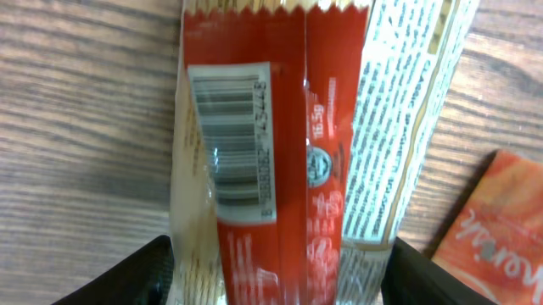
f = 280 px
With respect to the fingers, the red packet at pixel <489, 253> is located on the right.
